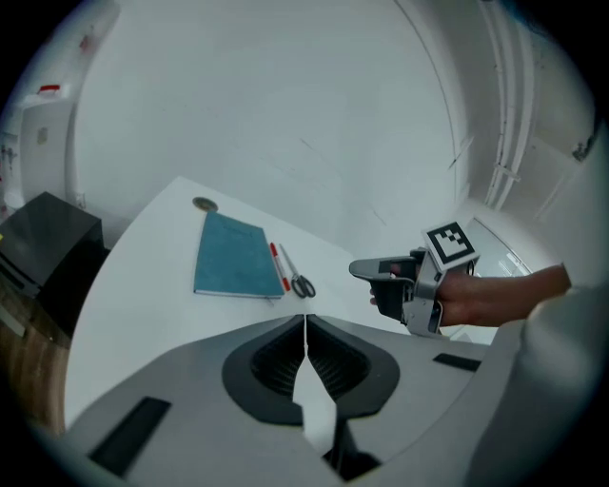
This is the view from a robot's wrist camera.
Q: Give me the depth of point (x=407, y=203). Spell it out.
A: One thousand eighty-two millimetres.
Q: Give me the range from the camera to point (x=185, y=267). Spell it out.
A: One hundred seventy-seven millimetres.
Q: Can you see whether point (x=183, y=316) or point (x=351, y=222) is farther from the camera?
A: Point (x=351, y=222).
Q: Between point (x=378, y=216) and point (x=287, y=302), which is nearer the lens?
A: Point (x=287, y=302).
Q: Give me the range from the camera to point (x=389, y=167). Spell it out.
A: Seven hundred eighty-seven millimetres.
